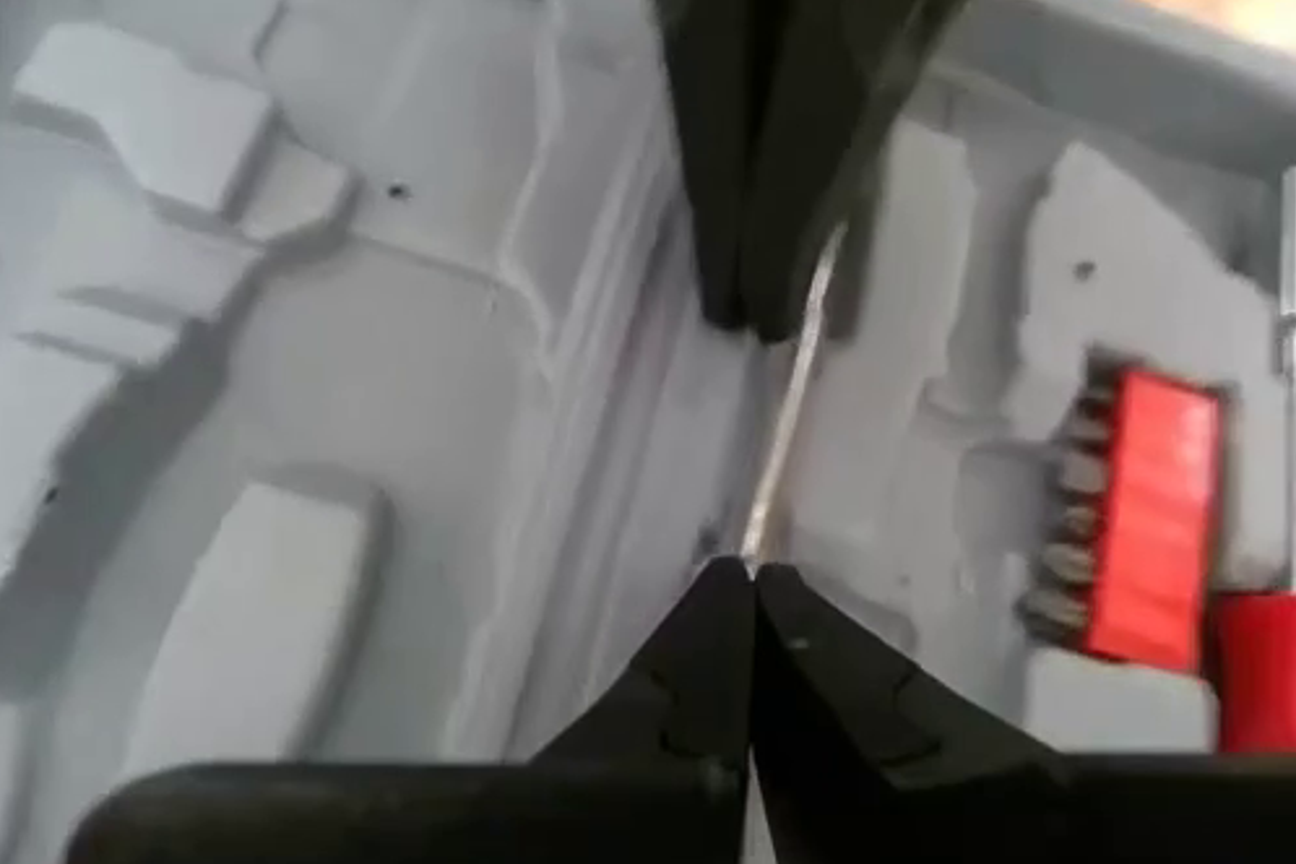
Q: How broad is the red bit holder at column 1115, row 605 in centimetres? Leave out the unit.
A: 2.5
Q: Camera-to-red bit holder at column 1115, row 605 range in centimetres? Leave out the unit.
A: 13.8
